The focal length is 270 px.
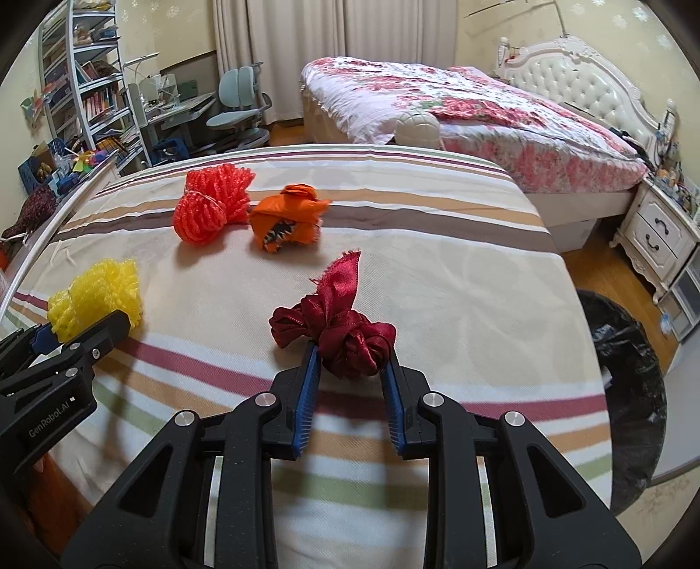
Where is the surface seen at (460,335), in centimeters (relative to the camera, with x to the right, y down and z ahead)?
(6.1, 2.9, 13.9)

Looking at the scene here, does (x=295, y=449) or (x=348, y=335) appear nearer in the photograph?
(x=295, y=449)

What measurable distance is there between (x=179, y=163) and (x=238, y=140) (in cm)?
208.9

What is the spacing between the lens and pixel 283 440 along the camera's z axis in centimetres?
6.2

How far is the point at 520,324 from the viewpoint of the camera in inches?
5.56

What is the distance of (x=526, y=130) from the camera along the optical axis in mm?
545

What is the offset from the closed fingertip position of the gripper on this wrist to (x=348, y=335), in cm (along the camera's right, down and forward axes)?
(-0.2, -1.7, -2.8)

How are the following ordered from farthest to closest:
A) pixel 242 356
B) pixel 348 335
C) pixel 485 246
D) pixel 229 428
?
pixel 485 246 → pixel 242 356 → pixel 348 335 → pixel 229 428

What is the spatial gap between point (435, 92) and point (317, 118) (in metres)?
1.101

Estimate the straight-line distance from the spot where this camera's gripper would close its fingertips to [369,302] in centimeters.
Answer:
3.7

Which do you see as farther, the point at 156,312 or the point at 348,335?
the point at 156,312

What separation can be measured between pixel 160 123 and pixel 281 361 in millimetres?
2204

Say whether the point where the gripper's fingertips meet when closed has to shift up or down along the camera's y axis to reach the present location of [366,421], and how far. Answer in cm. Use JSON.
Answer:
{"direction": "down", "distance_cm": 2.6}

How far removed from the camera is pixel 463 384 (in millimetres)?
120

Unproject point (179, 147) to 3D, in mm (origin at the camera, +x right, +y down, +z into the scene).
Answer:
(-1208, -950, 1434)

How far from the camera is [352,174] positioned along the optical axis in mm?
264

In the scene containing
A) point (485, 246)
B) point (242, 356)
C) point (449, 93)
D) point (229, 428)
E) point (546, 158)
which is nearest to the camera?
point (229, 428)

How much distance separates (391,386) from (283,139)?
2491mm

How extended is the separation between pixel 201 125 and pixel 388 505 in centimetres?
291.7

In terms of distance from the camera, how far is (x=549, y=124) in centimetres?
59.8

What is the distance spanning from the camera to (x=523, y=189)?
2.169 ft

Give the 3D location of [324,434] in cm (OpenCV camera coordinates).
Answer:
(-1.2, 6.8, 10.6)

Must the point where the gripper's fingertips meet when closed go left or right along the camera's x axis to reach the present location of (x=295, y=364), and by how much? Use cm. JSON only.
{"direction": "left", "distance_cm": 3.0}

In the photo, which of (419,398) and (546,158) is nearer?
(419,398)

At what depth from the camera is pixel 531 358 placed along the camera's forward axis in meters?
0.126

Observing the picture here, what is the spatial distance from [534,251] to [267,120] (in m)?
2.824

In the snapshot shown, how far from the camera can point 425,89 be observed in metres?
0.646
